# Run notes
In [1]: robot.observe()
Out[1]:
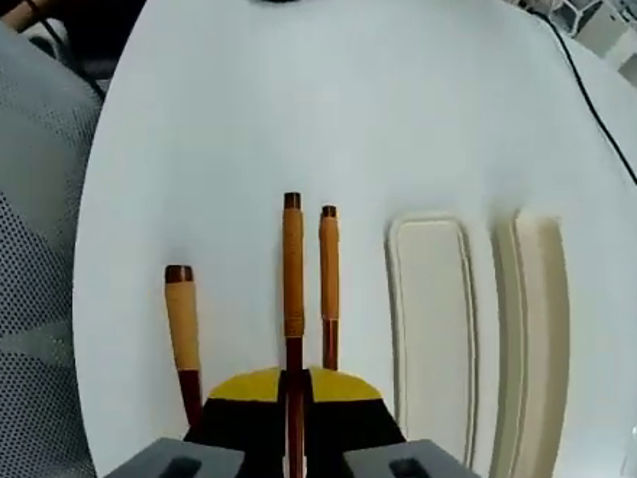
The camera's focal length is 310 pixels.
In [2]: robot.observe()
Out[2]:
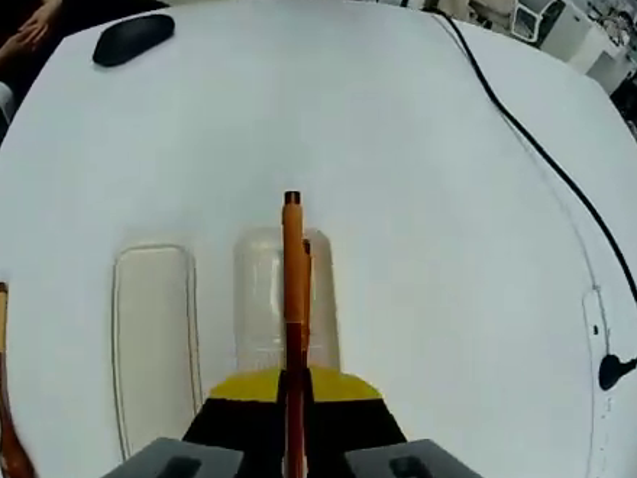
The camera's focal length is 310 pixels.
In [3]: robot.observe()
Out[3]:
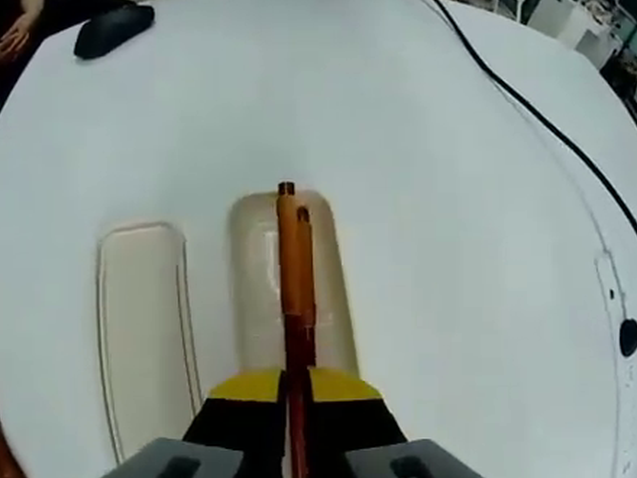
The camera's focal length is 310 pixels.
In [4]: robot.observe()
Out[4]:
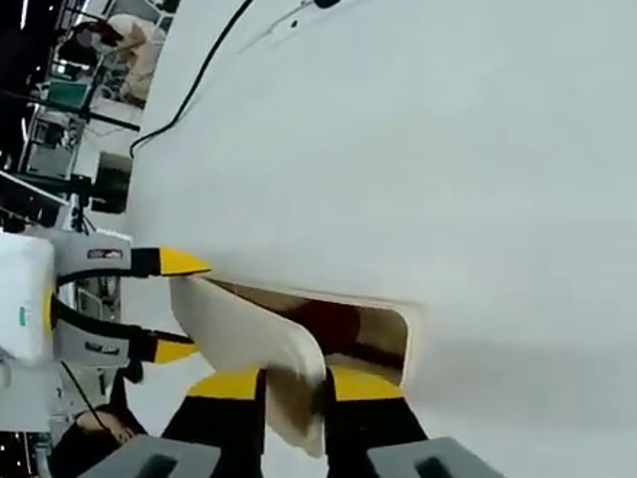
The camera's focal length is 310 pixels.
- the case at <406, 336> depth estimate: 165 millimetres
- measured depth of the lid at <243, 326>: 140 millimetres
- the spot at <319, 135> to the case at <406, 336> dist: 164 millimetres
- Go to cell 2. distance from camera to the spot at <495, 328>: 186 millimetres
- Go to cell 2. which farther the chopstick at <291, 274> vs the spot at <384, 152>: the spot at <384, 152>
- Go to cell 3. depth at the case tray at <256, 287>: 146 millimetres
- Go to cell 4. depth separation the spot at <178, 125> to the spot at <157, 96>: 110 millimetres
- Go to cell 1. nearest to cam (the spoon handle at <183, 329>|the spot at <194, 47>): the spoon handle at <183, 329>
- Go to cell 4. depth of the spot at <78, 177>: 605 millimetres
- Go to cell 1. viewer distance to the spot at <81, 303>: 136 millimetres
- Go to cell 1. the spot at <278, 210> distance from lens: 167 millimetres
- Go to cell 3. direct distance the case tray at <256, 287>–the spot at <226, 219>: 44 millimetres
